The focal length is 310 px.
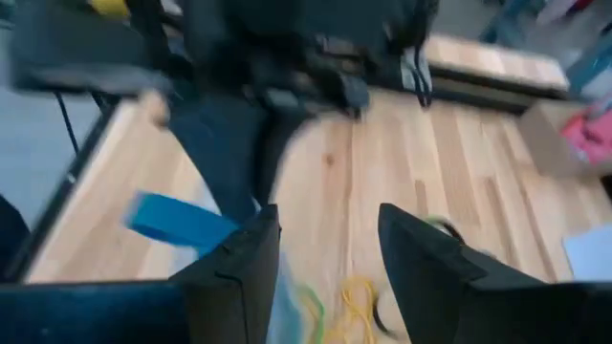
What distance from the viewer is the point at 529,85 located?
1.816ft

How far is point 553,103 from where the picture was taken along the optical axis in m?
0.48

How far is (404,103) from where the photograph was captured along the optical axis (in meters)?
0.50

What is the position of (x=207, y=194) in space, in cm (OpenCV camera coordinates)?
(-11.6, 2.8, 36.5)

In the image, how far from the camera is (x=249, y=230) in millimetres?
82

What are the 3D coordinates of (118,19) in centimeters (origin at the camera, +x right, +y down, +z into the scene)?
(-6.3, -5.1, 10.3)

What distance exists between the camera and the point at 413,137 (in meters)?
0.47

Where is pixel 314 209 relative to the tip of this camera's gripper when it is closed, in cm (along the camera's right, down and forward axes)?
(0.0, 2.9, 26.8)

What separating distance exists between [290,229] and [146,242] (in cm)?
15.3

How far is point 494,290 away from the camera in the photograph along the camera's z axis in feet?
0.18

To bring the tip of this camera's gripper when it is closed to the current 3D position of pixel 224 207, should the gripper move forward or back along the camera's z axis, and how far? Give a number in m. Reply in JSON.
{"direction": "forward", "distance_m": 0.057}

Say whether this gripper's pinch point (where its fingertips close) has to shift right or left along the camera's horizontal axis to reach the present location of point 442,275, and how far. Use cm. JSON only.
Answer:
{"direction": "right", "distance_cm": 2.0}

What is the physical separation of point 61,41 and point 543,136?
1.889 ft

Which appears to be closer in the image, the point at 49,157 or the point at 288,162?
the point at 288,162

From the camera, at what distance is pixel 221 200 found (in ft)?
0.54

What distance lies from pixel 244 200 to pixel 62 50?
3.64 inches

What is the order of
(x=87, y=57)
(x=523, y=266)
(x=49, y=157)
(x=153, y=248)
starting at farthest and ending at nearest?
(x=49, y=157) → (x=523, y=266) → (x=153, y=248) → (x=87, y=57)

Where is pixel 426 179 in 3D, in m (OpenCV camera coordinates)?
(0.167, 0.012, 0.430)

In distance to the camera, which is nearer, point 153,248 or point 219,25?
point 219,25

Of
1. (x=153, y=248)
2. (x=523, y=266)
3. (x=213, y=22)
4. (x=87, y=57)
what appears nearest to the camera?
(x=87, y=57)

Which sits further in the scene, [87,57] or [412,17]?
[412,17]

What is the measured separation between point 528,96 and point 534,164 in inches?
5.52

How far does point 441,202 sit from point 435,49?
0.32 m

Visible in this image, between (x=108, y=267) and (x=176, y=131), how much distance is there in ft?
0.74

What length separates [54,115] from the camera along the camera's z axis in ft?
4.10

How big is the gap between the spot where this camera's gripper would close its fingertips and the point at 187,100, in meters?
0.09

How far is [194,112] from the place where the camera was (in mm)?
139
